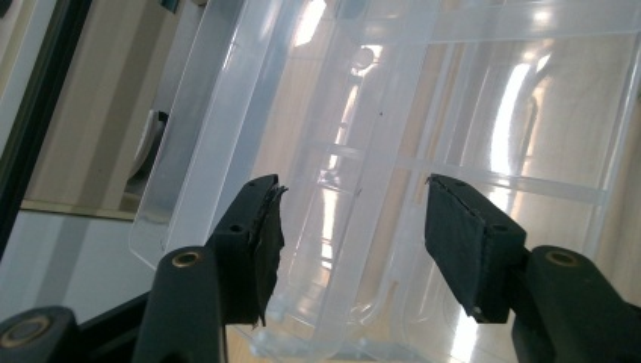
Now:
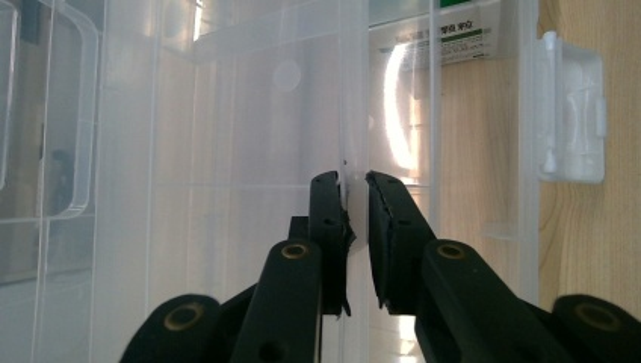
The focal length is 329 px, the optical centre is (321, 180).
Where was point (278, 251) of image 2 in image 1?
on the gripper
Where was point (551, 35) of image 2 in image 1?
out of view
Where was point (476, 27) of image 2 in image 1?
out of view
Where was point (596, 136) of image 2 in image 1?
out of view
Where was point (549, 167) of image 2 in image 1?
out of view
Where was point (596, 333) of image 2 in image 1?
on the gripper
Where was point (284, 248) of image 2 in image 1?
on the gripper
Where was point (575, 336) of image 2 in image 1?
on the gripper
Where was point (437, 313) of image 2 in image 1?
on the gripper
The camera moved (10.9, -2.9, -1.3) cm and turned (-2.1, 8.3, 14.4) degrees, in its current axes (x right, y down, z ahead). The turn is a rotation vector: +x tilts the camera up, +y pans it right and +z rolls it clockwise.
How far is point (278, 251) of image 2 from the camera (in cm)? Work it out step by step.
In image 1: it moves with the camera, so can't triangulate
Estimated depth ≈ 7.4 cm
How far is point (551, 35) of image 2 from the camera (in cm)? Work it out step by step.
In image 1: out of view, so can't triangulate
Estimated depth ≈ 14.1 cm
